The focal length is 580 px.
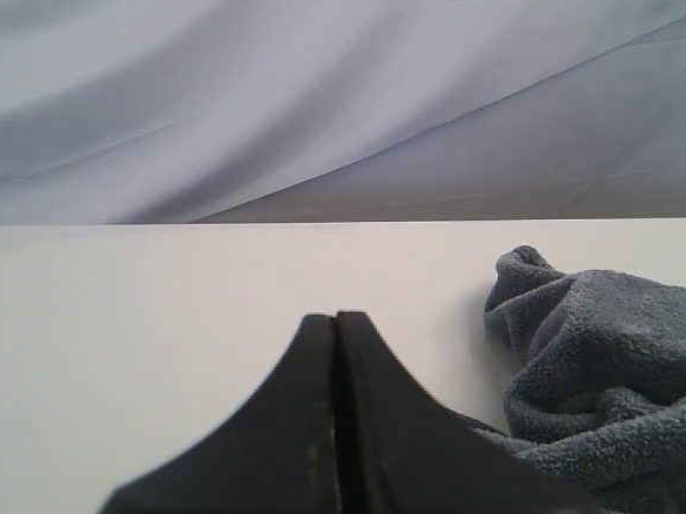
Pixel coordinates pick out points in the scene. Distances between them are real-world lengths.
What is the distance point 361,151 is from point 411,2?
26.7cm

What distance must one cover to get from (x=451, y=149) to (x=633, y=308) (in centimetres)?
76.0

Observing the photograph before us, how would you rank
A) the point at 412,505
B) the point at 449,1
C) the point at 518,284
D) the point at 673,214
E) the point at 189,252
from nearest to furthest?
the point at 412,505
the point at 518,284
the point at 189,252
the point at 449,1
the point at 673,214

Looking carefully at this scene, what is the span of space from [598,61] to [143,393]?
0.914 meters

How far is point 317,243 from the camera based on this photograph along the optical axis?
2.127 feet

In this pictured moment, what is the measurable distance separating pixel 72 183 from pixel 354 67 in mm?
581

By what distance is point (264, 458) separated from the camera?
6.5cm

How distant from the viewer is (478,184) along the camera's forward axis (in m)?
1.103

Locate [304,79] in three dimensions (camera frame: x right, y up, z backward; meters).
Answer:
(-0.066, 0.308, -0.983)

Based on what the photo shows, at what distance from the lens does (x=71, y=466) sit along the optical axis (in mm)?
372

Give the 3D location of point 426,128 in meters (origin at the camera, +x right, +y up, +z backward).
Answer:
(0.152, 0.234, -1.041)

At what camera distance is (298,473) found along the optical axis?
0.061m

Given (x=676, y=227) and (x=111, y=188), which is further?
(x=111, y=188)

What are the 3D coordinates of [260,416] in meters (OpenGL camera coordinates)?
(-0.011, -0.021, -0.077)

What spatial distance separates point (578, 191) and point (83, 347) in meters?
0.933

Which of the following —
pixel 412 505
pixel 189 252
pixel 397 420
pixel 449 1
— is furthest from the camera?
pixel 449 1

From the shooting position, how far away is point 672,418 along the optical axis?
0.864 feet

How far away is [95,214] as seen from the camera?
112.4cm

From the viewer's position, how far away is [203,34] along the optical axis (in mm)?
947

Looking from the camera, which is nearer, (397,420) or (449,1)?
(397,420)

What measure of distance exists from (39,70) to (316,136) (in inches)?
19.57

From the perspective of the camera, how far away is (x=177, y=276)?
1.944ft
